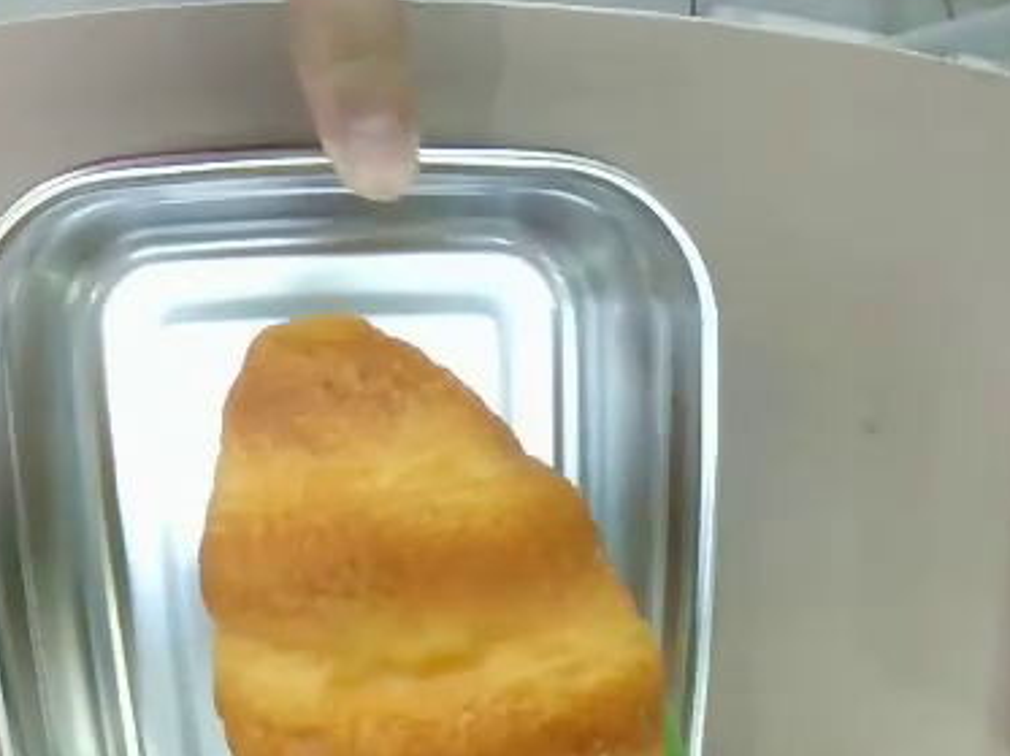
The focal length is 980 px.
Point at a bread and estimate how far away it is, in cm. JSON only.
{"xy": [437, 692], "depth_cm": 9.8}
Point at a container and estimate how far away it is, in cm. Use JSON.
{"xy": [41, 616], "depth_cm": 16.9}
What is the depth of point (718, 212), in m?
0.211
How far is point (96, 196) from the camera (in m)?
0.144
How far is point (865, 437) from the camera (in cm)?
22.8
